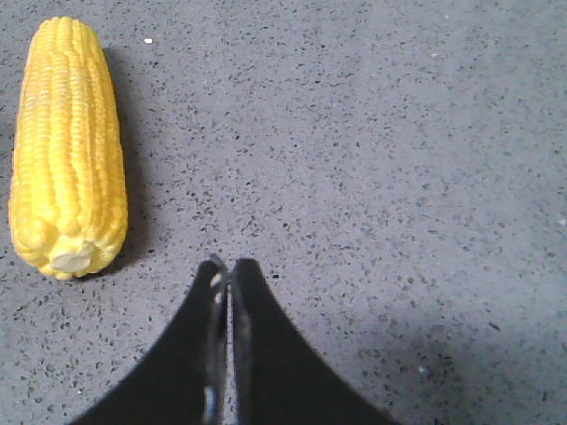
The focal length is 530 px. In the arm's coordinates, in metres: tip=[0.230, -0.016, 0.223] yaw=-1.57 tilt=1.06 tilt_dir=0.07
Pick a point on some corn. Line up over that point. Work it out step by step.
Corn: at (67, 203)
Where the gripper would land: (270, 422)
Offset right in the image ≈ -0.073 m
Offset up in the image ≈ 0.075 m
Image right, in the arm's axes = (cos(yaw), sin(yaw)) = (cos(-1.57), sin(-1.57)) = (0.001, -1.000)
Image up, in the arm's axes = (-sin(yaw), cos(yaw)) = (1.000, 0.001)
Move = offset right × image right + offset up × image up = -0.073 × (0.001, -1.000) + 0.075 × (1.000, 0.001) = (0.075, 0.073) m
Target = tip + move = (0.230, -0.016) + (0.075, 0.073) = (0.305, 0.057) m
Length of the move = √(0.075² + 0.073²) = 0.105 m
Lined up before the move (within 0.02 m)? 0.105 ≥ 0.02, so no
